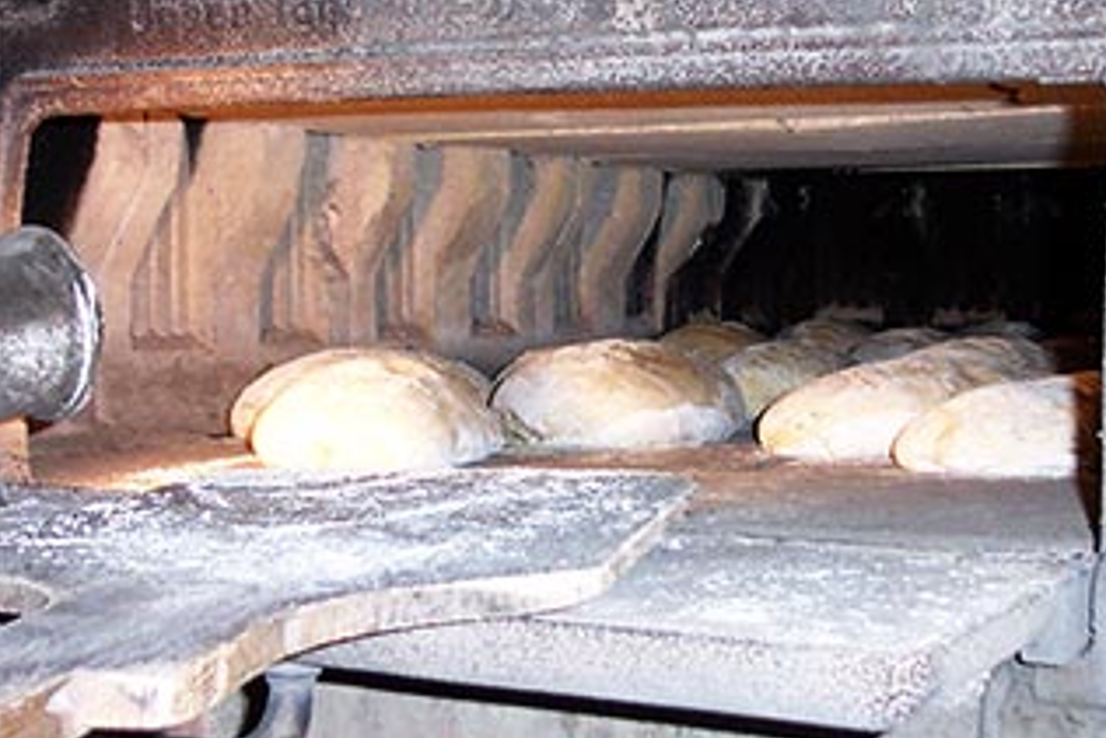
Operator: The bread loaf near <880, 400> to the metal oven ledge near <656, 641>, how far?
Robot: 0.63 m
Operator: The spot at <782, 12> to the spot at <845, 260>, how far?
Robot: 0.99 m
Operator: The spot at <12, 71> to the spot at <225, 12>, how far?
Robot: 0.16 m
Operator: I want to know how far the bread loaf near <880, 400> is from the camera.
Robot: 1.74 m
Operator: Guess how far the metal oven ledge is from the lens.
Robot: 1.13 m
